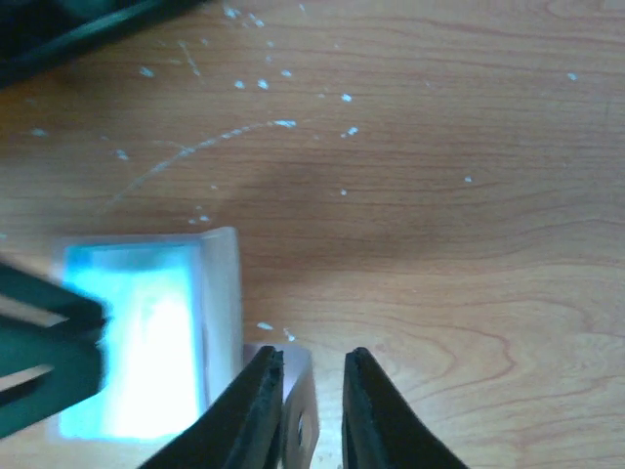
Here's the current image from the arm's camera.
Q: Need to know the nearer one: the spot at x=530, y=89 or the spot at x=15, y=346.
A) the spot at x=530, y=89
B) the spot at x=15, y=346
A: B
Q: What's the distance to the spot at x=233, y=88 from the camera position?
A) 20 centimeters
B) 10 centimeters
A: A
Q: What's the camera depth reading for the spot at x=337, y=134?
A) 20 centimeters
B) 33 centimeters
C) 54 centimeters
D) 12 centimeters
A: A
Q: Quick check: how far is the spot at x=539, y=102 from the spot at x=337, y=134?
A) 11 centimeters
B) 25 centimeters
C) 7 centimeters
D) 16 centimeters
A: A
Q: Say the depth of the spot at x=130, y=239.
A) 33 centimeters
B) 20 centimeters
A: B
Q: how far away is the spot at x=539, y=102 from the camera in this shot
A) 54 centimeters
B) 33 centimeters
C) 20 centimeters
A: C
